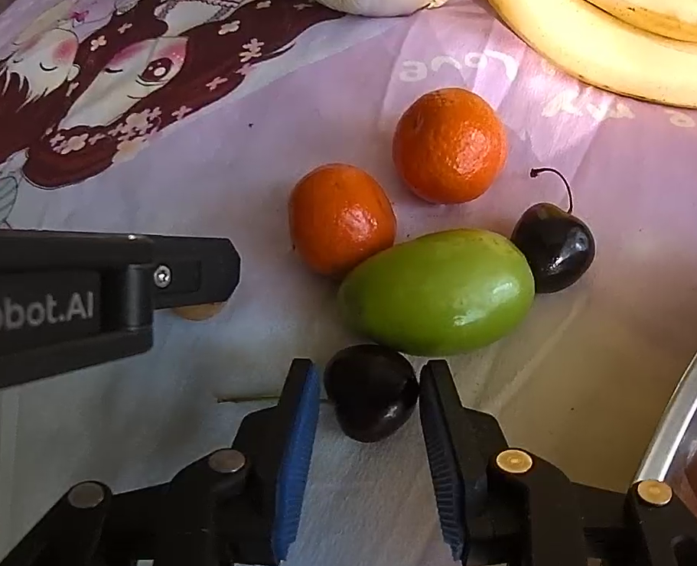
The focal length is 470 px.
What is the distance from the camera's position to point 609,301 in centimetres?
13.6

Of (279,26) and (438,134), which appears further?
(279,26)

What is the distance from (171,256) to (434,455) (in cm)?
7.6

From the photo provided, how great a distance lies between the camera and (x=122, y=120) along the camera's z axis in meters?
0.221

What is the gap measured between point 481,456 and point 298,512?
0.037 metres

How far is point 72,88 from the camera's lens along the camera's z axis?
25.0cm

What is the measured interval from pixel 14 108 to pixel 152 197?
183mm

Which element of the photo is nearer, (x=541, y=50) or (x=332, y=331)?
(x=332, y=331)

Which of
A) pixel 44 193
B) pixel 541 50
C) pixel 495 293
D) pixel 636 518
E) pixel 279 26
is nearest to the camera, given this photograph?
pixel 636 518

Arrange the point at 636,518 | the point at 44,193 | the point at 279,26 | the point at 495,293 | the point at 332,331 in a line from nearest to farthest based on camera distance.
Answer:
the point at 636,518 → the point at 495,293 → the point at 332,331 → the point at 44,193 → the point at 279,26

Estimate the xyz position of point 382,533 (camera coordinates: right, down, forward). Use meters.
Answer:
(0.009, 0.070, 0.118)

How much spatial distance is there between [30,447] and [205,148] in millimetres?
148

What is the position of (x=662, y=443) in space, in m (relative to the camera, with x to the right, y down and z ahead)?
(0.074, 0.040, 0.089)

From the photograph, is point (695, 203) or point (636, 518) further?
point (695, 203)

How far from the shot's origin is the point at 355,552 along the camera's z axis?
0.116 meters

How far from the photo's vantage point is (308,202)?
0.140 m

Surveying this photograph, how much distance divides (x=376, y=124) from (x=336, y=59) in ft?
0.176

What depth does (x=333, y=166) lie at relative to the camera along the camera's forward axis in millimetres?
145

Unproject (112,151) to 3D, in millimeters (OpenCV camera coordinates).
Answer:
(-120, -64, 209)

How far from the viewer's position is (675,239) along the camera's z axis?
0.458 feet

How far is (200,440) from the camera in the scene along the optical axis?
0.139 metres

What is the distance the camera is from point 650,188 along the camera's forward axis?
0.495 ft

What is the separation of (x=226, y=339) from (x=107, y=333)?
0.092 meters
